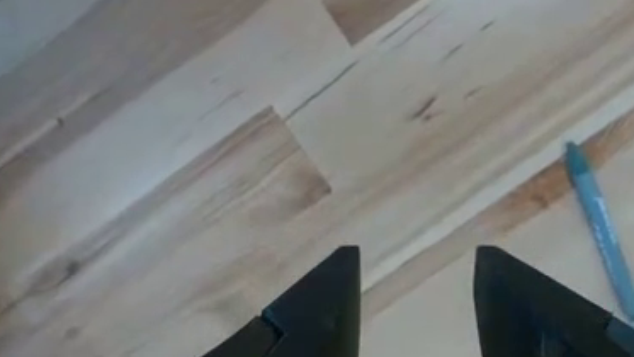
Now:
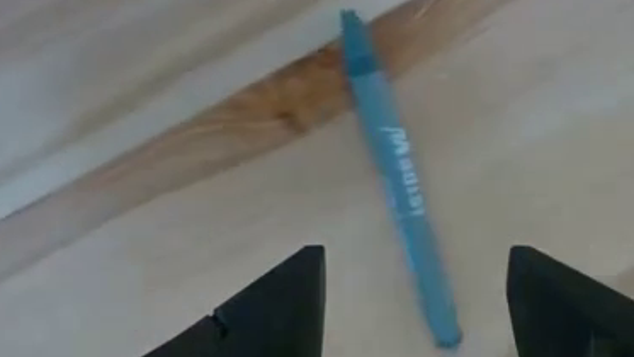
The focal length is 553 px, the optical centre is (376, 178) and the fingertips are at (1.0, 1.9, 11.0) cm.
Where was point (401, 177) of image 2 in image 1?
[605, 223]
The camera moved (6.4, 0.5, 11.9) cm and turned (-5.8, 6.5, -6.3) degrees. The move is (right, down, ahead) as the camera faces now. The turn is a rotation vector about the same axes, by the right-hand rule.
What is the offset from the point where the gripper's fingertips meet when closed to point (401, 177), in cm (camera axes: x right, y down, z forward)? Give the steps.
Match in image 1: (605, 223)
Lens distortion: small
With the camera's turn undone = (605, 223) rotated by (5.8, -6.5, 6.3) degrees = (531, 187)
Shift in x = 531 - 401 = 130 px
Pixels from centre = 531 - 376 = 155 px
Depth = (focal length · move right - pixels from centre · move ahead) / shift = (553 · 6.4 - 155 · 11.9) / 130 = (3539.2 - 1844.5) / 130 = 1694.7 / 130 = 13.0 cm
Right of the camera = (x - centre x) · depth / focal length = (401 - 376) · 13.0 / 553 = 0.6 cm
Down from the camera = (y - centre y) · depth / focal length = (177 - 178) · 13.0 / 553 = 0.0 cm
From the fingertips = (right, down, depth) - fingertips = (0.6, 0.0, 13.0) - (1.0, 1.9, 11.0) = (-0.4, -1.9, 2.0) cm
Would closing now pinch that exact spot? no
